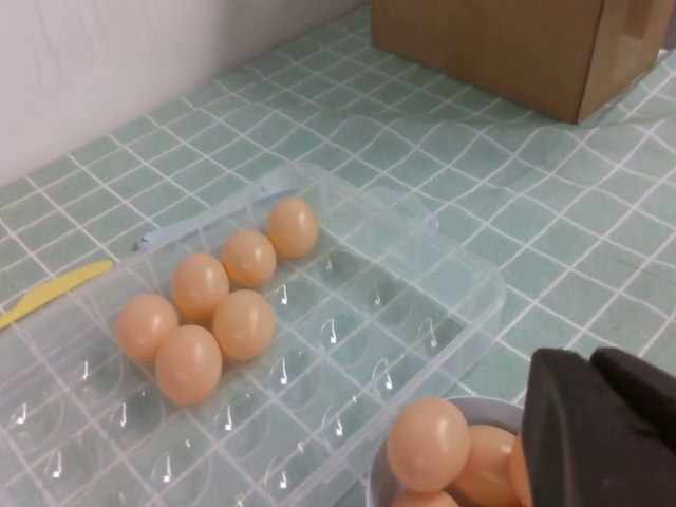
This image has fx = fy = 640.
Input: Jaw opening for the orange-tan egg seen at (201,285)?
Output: About 4.1 centimeters
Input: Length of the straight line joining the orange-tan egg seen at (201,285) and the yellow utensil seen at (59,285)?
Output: About 14.3 centimeters
